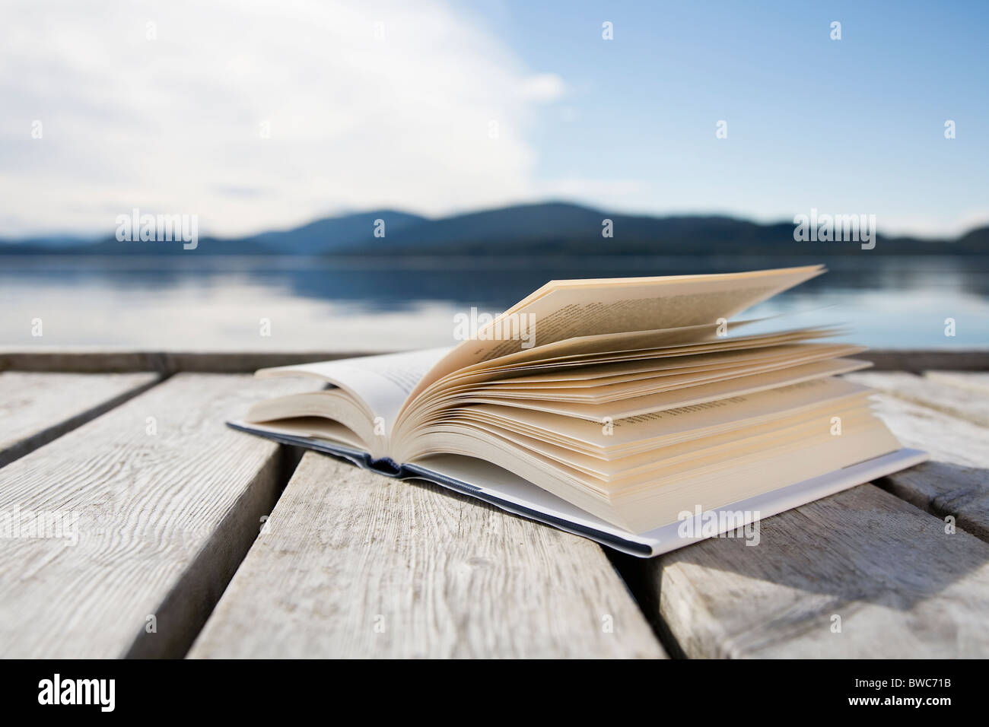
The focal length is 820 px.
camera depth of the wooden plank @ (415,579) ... 10.4 inches
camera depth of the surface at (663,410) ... 12.7 inches
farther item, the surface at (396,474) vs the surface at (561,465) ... the surface at (396,474)
